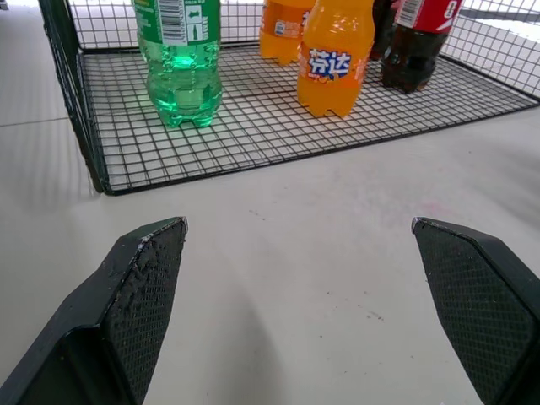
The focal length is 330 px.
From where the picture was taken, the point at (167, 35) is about 0.22 metres away.
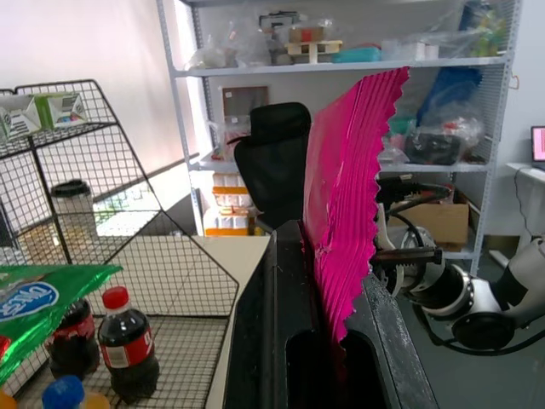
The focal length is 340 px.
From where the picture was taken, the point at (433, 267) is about 0.35 metres away.
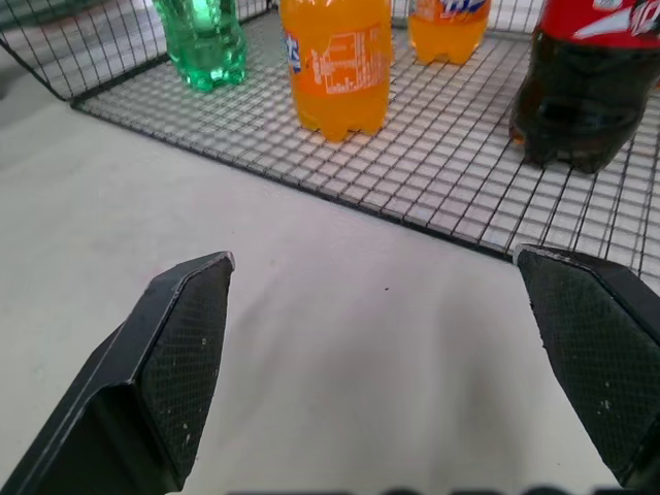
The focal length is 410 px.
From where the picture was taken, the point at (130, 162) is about 0.26 metres away.
